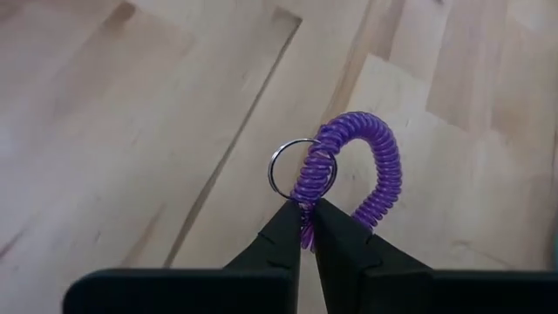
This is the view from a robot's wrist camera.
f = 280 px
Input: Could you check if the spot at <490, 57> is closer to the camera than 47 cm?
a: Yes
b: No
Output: a
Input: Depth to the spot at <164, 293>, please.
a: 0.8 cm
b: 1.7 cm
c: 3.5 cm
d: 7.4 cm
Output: c
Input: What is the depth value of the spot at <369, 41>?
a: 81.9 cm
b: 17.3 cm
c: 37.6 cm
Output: b
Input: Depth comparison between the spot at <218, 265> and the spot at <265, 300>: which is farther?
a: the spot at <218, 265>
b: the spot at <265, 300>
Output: a
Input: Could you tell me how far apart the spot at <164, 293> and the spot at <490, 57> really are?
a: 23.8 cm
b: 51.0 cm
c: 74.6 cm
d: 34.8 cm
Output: a
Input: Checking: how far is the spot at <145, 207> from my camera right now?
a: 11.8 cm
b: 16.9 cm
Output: a
